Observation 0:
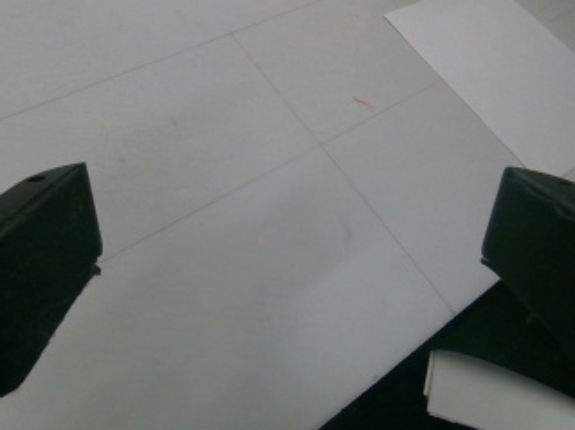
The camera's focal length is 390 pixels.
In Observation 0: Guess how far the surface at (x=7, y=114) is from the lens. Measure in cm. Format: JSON {"estimate_cm": 18.7}
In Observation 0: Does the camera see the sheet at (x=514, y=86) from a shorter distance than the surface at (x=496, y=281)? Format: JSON {"estimate": false}
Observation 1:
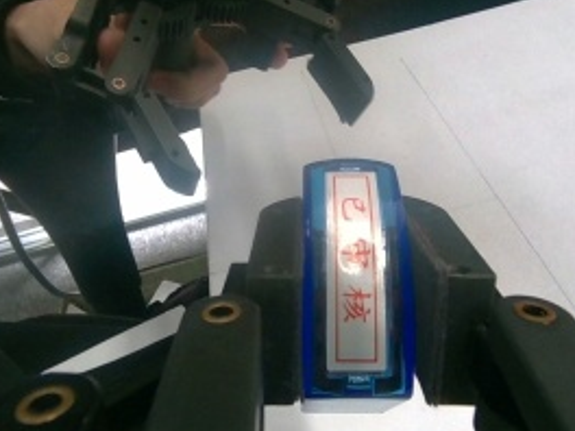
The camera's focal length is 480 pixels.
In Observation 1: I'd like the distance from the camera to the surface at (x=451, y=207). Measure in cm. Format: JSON {"estimate_cm": 31.3}
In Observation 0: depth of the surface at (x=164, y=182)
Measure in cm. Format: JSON {"estimate_cm": 18.8}
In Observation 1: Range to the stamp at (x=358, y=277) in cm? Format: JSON {"estimate_cm": 8.8}
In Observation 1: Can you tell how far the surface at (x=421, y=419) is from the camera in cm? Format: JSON {"estimate_cm": 22.8}
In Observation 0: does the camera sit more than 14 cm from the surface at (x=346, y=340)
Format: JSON {"estimate": true}
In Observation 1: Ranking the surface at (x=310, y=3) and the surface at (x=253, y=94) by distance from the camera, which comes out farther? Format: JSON {"estimate": "surface at (x=253, y=94)"}
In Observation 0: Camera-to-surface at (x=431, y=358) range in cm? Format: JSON {"estimate_cm": 17.5}
